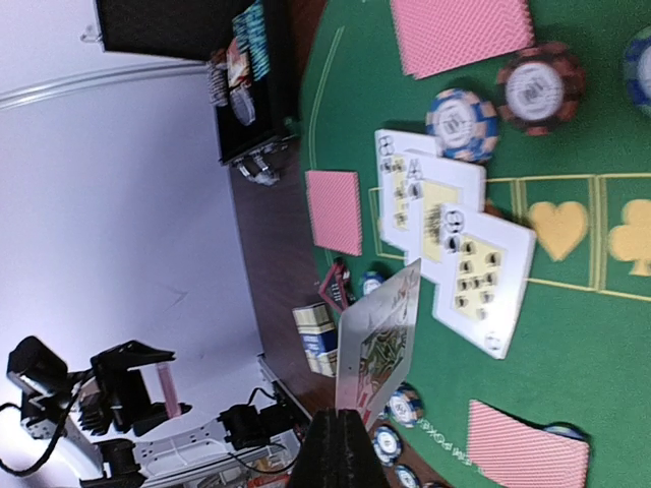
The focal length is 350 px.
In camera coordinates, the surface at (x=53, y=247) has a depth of 59cm.
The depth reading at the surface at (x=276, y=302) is 59cm.
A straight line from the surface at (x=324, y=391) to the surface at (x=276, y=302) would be 18cm long.
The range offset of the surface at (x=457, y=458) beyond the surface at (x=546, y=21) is 12cm.
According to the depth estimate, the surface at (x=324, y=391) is 48cm from the camera.
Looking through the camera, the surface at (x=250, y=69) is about 42cm away.
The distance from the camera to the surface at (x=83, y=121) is 59cm.
